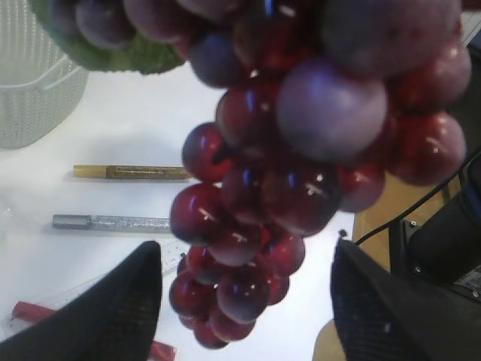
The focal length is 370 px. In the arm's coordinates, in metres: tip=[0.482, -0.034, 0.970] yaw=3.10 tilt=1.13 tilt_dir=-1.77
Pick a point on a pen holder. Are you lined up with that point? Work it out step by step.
Pen holder: at (42, 84)
Where the gripper would land if it went straight down: (249, 277)
Offset right in the image ≈ -0.150 m
Offset up in the image ≈ 0.235 m
Image right, in the arm's axes = (cos(yaw), sin(yaw)) = (cos(3.10), sin(3.10)) = (-0.999, 0.042)
Image up, in the arm's axes = (-sin(yaw), cos(yaw)) = (-0.042, -0.999)
Move = offset right × image right + offset up × image up = -0.150 × (-0.999, 0.042) + 0.235 × (-0.042, -0.999) = (0.140, -0.241) m
New position = tip + move = (0.482, -0.034) + (0.140, -0.241) = (0.622, -0.275) m
Length of the move = √(0.140² + (-0.241)²) = 0.279 m
Lined up (within 0.02 m)? 0.279 ≥ 0.02, so no
